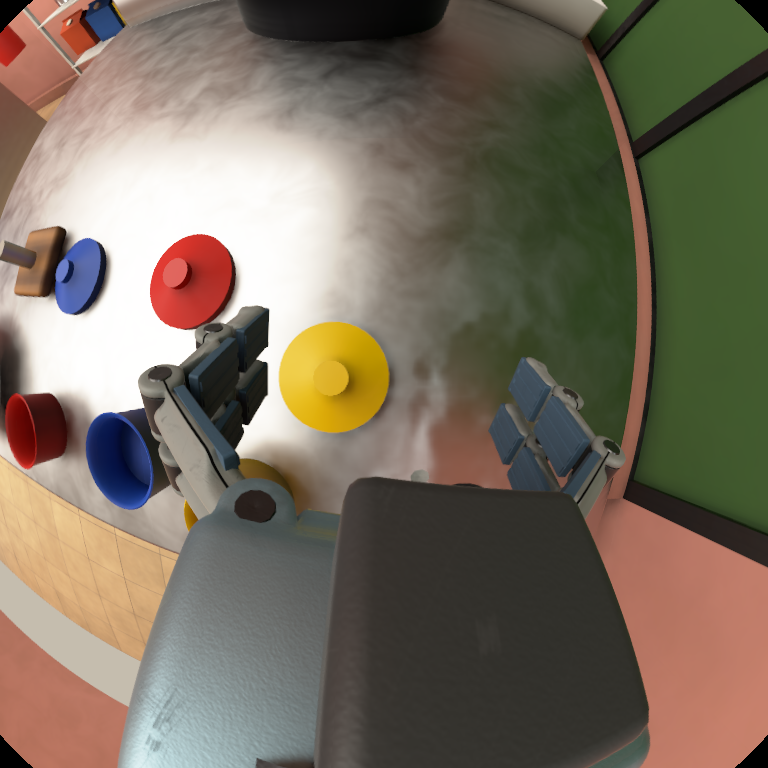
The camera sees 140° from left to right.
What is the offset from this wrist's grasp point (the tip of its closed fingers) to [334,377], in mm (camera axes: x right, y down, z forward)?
(-42, -1, 95)

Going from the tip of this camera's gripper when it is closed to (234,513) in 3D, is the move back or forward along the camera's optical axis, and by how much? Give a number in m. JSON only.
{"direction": "back", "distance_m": 0.102}

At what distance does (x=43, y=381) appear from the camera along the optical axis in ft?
0.801

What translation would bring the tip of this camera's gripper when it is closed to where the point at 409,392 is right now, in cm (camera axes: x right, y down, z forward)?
(2.0, 1.2, 14.0)

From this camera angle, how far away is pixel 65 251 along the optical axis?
23.9cm

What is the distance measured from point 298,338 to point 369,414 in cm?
9.1

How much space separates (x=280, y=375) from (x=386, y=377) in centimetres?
9.4

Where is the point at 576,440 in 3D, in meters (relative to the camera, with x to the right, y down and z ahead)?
(0.067, 0.020, 0.094)

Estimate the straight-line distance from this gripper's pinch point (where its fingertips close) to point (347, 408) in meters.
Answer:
0.122

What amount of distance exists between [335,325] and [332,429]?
0.091m

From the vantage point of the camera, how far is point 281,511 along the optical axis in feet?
0.166

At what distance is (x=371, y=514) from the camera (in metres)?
0.029

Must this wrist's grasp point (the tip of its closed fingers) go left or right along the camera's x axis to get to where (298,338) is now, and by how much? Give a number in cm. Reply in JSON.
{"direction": "left", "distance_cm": 7.8}

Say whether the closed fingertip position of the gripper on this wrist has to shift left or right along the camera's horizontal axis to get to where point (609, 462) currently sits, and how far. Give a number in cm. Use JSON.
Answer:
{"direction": "right", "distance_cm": 7.2}

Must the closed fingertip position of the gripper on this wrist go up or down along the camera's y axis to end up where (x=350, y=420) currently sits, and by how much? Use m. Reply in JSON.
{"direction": "down", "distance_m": 0.036}

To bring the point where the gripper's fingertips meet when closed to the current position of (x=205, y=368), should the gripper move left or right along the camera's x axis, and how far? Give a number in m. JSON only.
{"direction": "left", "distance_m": 0.057}

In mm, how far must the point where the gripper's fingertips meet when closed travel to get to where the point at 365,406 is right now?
124

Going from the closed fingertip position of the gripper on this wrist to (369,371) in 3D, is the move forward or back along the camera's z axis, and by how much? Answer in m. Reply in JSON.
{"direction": "forward", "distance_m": 0.116}

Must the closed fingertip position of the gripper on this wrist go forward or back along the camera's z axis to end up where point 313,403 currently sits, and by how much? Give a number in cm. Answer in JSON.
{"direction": "forward", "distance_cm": 11.1}

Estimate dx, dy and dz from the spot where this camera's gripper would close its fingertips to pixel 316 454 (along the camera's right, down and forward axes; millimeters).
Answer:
(-67, 70, 134)
